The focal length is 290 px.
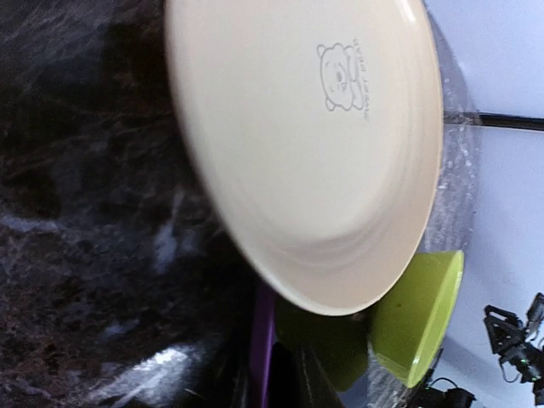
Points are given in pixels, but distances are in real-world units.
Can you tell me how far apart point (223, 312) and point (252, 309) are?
0.049ft

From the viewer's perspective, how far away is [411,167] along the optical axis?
174 millimetres

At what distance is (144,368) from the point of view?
0.085 m

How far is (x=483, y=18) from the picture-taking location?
0.832 feet

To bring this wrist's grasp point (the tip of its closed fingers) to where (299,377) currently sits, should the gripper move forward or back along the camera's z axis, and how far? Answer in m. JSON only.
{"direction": "back", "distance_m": 0.025}

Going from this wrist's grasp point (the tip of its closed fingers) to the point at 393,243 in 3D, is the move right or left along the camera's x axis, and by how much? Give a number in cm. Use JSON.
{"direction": "right", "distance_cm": 7.1}

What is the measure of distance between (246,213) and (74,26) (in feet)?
0.260

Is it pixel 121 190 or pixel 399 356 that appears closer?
pixel 121 190

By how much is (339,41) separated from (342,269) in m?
0.106

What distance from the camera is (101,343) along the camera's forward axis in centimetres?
7.4

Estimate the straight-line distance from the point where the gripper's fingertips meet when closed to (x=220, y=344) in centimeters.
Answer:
2.5

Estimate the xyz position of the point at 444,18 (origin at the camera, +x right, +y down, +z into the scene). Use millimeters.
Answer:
(240, -250, 283)

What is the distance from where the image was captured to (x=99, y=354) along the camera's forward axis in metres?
0.073

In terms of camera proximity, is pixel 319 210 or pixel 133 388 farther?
pixel 319 210

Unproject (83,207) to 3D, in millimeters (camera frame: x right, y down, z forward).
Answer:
(-48, 1, 67)

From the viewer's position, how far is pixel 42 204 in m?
0.059

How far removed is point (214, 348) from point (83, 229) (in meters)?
0.069

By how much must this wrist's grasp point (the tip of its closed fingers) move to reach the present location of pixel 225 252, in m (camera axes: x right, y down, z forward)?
(-0.016, -0.037, 0.009)

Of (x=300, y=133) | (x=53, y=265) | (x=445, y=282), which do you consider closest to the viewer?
(x=53, y=265)

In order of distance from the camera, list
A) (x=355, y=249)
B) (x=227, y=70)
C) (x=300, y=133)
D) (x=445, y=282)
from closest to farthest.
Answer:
1. (x=227, y=70)
2. (x=300, y=133)
3. (x=355, y=249)
4. (x=445, y=282)

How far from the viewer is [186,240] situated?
91 millimetres

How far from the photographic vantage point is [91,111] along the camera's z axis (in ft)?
0.211

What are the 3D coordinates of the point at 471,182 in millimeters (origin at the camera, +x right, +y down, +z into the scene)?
(428, -48, 500)

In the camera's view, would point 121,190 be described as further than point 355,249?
No

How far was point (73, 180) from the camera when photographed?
64 millimetres

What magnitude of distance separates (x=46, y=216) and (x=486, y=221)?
927 mm

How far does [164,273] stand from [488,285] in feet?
2.994
